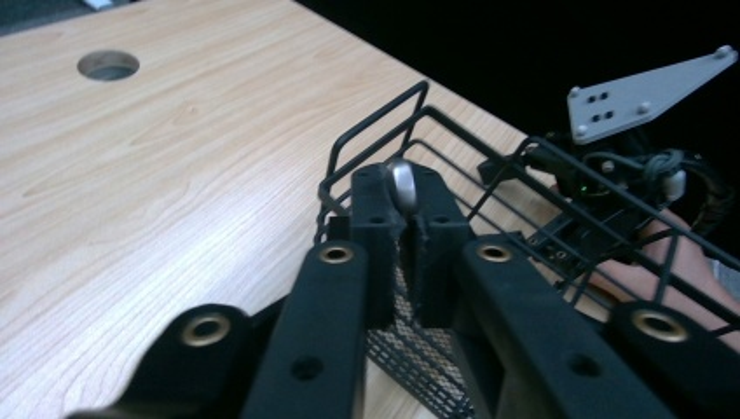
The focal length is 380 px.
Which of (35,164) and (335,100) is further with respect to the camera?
(335,100)

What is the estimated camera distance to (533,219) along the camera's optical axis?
0.36 m

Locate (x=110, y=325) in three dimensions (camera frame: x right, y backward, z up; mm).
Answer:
(-153, -221, -68)

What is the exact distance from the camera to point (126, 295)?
9.18 inches

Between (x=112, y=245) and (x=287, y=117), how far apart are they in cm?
18.2

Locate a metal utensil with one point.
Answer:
(400,178)

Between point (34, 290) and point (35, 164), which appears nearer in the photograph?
point (34, 290)

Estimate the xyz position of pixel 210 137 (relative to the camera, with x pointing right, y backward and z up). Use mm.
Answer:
(-139, -327, 63)

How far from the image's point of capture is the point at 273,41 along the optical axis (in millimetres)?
436

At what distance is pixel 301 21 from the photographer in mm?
476

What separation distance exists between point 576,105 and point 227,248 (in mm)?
260

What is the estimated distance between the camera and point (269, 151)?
331 millimetres

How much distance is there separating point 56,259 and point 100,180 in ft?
0.22

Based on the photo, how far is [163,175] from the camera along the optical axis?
29.3 cm

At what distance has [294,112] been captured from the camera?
0.37 metres

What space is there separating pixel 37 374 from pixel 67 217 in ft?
0.34

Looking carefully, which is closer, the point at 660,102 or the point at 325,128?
the point at 660,102

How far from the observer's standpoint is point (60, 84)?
32.8cm
